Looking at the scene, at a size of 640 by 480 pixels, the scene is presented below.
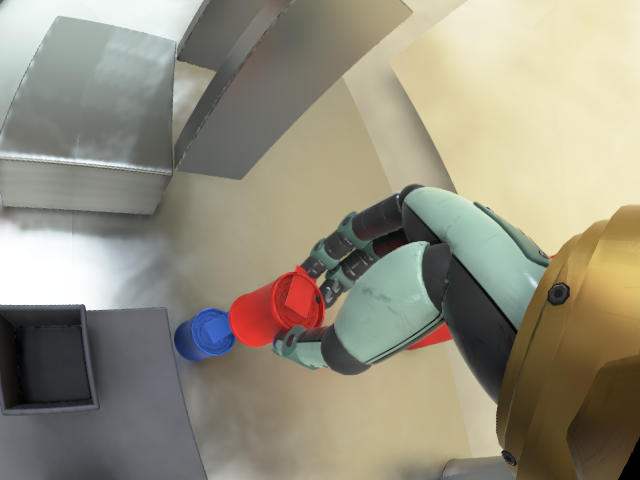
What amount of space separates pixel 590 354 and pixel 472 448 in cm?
97.8

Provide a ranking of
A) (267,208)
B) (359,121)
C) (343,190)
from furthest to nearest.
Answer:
1. (359,121)
2. (343,190)
3. (267,208)

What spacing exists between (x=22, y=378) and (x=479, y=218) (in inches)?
8.76

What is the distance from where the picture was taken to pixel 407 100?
915mm

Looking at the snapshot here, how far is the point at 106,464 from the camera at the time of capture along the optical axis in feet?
0.387

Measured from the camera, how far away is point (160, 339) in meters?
0.177

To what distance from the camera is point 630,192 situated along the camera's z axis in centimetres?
42.3

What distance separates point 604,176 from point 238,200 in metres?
0.707

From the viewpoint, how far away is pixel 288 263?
31.5 centimetres

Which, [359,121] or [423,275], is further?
[359,121]

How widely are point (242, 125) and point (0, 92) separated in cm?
25.4

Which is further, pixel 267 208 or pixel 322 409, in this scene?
pixel 267 208

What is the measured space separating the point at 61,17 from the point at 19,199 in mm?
172

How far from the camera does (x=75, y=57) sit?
0.168 metres

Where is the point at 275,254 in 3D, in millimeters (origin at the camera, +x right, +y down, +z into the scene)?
(-44, 14, 308)

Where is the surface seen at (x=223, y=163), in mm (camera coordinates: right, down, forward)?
(-67, -53, 208)

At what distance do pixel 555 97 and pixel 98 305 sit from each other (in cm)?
86.9

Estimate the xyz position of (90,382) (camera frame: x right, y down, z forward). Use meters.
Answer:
(-0.103, 0.064, 0.105)

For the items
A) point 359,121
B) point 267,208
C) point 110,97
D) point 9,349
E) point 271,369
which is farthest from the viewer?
point 359,121

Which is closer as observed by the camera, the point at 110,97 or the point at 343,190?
the point at 110,97

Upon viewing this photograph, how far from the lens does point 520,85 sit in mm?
597

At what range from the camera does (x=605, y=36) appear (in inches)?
16.14

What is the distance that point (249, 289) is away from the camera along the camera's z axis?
0.894 feet
